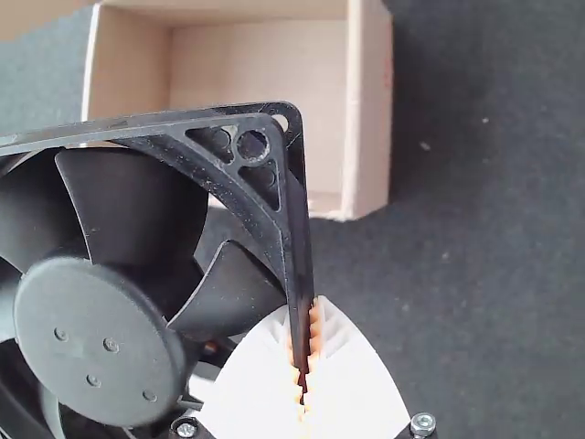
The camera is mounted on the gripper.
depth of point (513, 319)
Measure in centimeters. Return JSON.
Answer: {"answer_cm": 29.4}
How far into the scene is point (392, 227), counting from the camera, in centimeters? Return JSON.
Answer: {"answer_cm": 31.6}
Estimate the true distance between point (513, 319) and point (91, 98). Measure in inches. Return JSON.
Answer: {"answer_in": 11.8}
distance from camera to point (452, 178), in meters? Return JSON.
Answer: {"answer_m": 0.299}
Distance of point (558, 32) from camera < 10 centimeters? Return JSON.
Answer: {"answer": false}
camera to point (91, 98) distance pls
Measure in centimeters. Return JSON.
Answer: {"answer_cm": 27.5}
